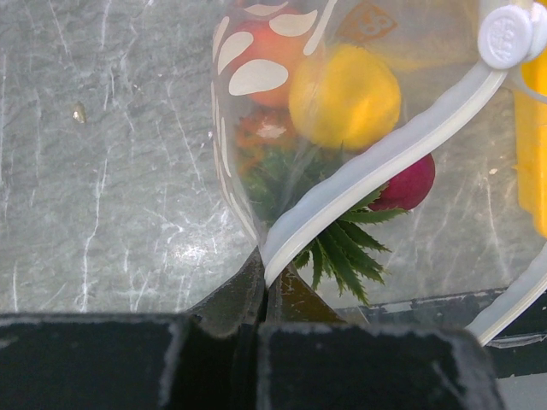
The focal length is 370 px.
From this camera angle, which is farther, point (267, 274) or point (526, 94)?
point (526, 94)

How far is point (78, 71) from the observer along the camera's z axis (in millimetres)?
359

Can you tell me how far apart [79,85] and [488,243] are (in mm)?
446

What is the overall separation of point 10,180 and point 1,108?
7.3cm

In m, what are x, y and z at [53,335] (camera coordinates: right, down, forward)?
(-0.020, 0.012, 0.034)

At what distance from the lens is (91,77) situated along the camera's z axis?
360mm

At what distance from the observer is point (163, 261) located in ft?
1.337

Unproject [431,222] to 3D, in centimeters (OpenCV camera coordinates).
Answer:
(16.6, 1.8, 38.0)

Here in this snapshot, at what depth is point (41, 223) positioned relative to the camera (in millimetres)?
403

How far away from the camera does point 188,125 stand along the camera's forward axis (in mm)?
367

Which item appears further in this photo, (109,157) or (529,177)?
(109,157)

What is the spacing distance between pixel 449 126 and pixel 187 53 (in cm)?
30.4

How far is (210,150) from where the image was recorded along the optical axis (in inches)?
14.65

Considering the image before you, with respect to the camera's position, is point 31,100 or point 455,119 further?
point 31,100

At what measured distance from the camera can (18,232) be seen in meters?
0.408

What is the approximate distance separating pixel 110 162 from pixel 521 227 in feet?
1.421

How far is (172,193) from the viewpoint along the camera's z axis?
386 millimetres

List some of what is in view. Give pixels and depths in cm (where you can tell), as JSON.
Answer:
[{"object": "white slider", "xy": [512, 35], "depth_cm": 9.4}, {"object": "whitish zipper", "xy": [380, 157], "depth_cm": 10.1}, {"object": "orange round fruit", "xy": [269, 47]}, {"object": "yellow lemon", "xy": [344, 96]}]
